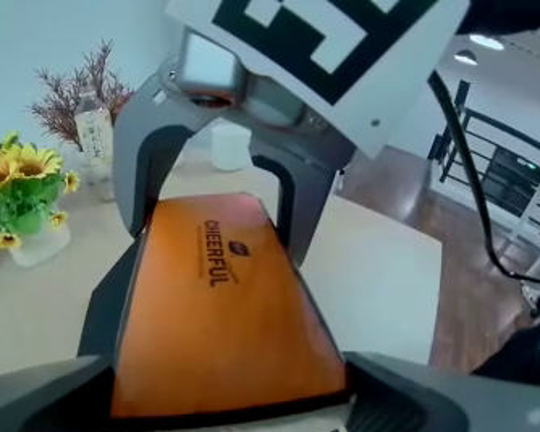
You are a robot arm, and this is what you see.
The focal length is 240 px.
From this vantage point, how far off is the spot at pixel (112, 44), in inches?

21.6 in

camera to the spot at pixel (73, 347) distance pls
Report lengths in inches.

7.3 in

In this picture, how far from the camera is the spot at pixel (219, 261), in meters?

0.099 m

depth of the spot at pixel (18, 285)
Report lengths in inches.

8.7 in

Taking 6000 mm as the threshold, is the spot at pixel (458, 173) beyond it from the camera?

no

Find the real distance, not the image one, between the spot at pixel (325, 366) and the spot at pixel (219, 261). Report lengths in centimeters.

5.8 cm

